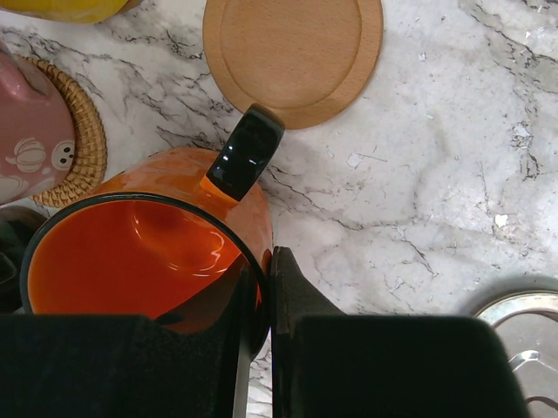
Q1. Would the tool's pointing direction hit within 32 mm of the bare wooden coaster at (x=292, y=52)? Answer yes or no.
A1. no

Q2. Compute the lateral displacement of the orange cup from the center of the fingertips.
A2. 68 mm to the left

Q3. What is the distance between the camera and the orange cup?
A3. ~171 mm

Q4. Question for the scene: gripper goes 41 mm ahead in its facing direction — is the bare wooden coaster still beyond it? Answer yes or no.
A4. yes

